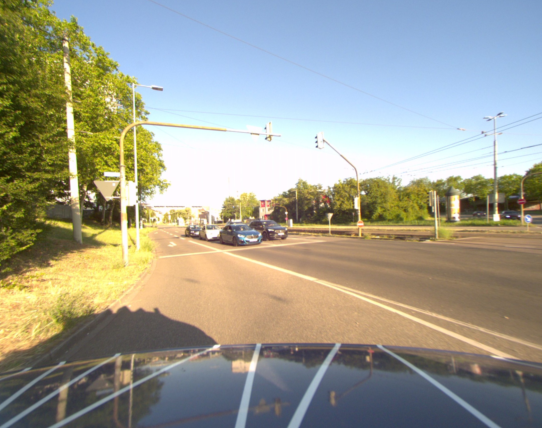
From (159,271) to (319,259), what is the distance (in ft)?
20.7

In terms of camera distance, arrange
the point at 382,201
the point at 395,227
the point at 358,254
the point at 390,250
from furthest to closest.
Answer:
the point at 382,201 → the point at 395,227 → the point at 390,250 → the point at 358,254

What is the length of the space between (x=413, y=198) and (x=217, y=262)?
6693 centimetres

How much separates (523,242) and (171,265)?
59.8 ft

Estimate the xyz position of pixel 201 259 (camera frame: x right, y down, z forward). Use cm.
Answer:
(-333, 216, 1088)

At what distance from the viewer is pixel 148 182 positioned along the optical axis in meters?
40.9

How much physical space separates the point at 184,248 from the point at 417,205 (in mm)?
63840

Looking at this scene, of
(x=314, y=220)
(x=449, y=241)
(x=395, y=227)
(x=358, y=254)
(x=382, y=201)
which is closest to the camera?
(x=358, y=254)

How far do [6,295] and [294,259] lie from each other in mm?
8390

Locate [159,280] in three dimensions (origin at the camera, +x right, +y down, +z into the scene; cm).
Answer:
(-348, 208, 700)

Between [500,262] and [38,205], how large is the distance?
13527mm

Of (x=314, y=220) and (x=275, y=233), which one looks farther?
(x=314, y=220)

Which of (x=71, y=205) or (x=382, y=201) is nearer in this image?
(x=71, y=205)

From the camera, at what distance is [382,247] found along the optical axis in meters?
12.8

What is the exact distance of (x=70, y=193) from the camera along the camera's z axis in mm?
11258

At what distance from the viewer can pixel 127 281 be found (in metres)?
6.41

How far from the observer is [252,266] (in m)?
8.57

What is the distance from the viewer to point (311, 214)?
254 ft

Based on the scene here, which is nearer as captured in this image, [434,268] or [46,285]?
[46,285]

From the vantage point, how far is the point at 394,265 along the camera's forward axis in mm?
8111

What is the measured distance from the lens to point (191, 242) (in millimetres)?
20452

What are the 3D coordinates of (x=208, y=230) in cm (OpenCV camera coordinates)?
(-575, 155, 2102)

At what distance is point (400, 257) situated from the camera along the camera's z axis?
31.8 ft
